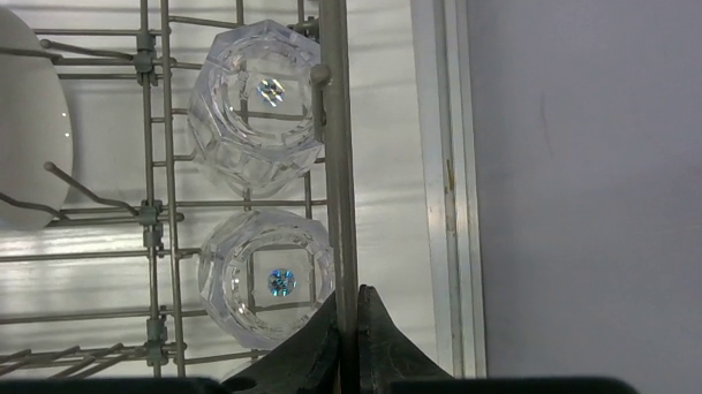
> Give the straight-line distance between the white plate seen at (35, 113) and the tool tip.
Approximately 25.5 cm.
> Give me the fingertip distance to the rack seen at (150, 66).
Approximately 23.9 cm.
